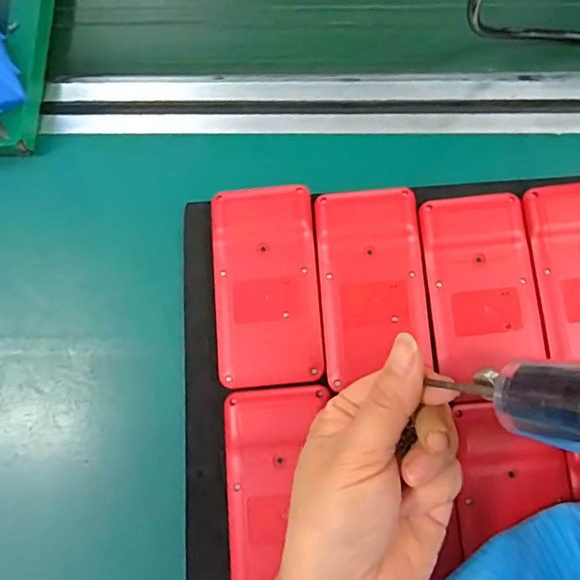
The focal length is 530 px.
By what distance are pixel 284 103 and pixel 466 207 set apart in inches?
5.98

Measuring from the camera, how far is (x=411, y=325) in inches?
11.98

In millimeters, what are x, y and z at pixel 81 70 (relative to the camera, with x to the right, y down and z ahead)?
(-151, -162, 399)

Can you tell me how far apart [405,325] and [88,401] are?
0.20 m

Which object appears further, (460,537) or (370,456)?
(460,537)

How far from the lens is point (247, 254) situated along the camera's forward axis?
323 millimetres

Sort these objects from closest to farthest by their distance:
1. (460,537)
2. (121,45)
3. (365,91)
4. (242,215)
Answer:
(460,537)
(242,215)
(365,91)
(121,45)

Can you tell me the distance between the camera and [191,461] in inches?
12.86

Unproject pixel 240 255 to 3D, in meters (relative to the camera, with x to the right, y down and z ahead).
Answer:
(-0.028, -0.022, 0.324)

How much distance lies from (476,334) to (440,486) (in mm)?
100

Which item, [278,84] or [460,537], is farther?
[278,84]

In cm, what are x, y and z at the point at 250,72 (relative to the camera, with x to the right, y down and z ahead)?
(-2.7, -15.8, 38.3)

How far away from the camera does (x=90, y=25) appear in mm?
404

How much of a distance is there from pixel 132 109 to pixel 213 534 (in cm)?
28.6

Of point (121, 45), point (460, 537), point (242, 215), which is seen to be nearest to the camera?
point (460, 537)

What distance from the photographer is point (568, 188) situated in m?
0.30

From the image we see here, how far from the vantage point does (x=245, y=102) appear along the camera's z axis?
1.231 feet

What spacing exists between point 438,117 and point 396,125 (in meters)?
0.03

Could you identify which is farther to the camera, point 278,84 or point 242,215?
point 278,84

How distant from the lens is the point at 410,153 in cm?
36.5

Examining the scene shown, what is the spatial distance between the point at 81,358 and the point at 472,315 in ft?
0.82

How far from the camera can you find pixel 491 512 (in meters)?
0.28

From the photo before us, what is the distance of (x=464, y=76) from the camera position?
1.165ft
